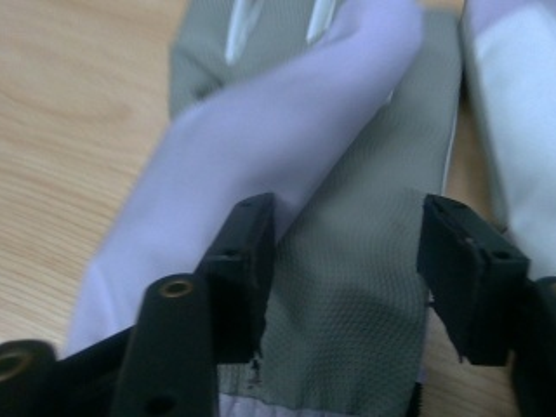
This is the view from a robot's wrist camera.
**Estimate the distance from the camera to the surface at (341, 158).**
4.1 in

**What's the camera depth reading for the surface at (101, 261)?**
3.7 in

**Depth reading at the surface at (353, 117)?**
3.8 in

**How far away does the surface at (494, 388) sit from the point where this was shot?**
4.6 in

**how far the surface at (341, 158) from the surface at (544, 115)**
2.1 in

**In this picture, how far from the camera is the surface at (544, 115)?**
3.6 in

